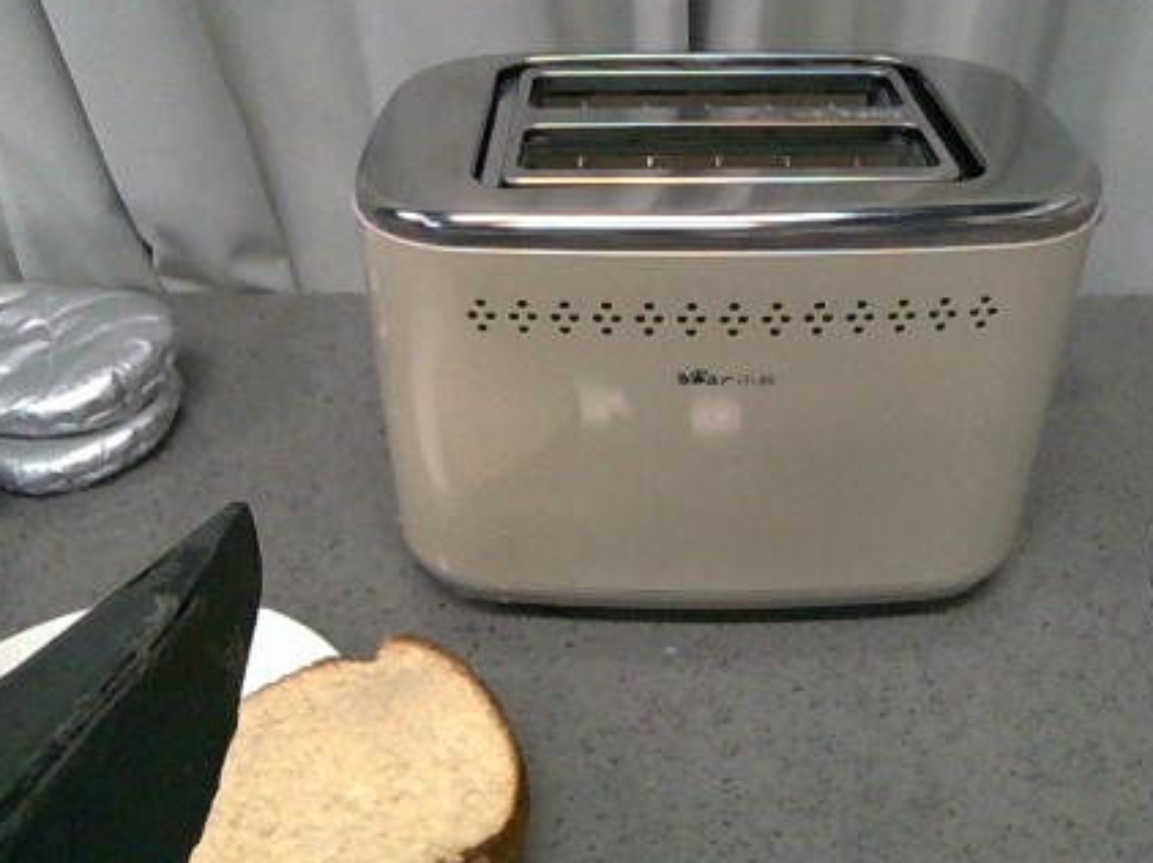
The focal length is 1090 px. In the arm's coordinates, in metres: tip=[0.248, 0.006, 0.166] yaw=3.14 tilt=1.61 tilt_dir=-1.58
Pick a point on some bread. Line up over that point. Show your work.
Bread: at (372, 782)
Going straight down, the gripper lands: below the image
Gap right in the image ≈ -0.084 m
Gap up in the image ≈ 0.145 m
Image right, in the arm's axes = (cos(yaw), sin(yaw)) = (cos(3.14), sin(3.14)) = (-1.000, 0.002)
Image up, in the arm's axes = (-sin(yaw), cos(yaw)) = (-0.002, -1.000)
Move = gap right × image right + gap up × image up = -0.084 × (-1.000, 0.002) + 0.145 × (-0.002, -1.000) = (0.084, -0.145) m
Target = tip + move = (0.248, 0.006) + (0.084, -0.145) = (0.332, -0.139) m
Length of the move = √(0.084² + (-0.145)²) = 0.168 m
Already lined up (within 0.02 m)? 0.168 ≥ 0.02, so no
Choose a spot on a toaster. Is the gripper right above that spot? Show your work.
Toaster: at (719, 315)
Going straight down, the gripper lands: below the image
Gap right in the image ≈ 0.027 m
Gap up in the image ≈ 0.219 m
Image right, in the arm's axes = (cos(yaw), sin(yaw)) = (cos(3.14), sin(3.14)) = (-1.000, 0.002)
Image up, in the arm's axes = (-sin(yaw), cos(yaw)) = (-0.002, -1.000)
Move = gap right × image right + gap up × image up = 0.027 × (-1.000, 0.002) + 0.219 × (-0.002, -1.000) = (-0.027, -0.219) m
Target = tip + move = (0.248, 0.006) + (-0.027, -0.219) = (0.221, -0.213) m
Length of the move = √((-0.027)² + (-0.219)²) = 0.221 m
Lined up (within 0.02 m)? 0.221 ≥ 0.02, so no
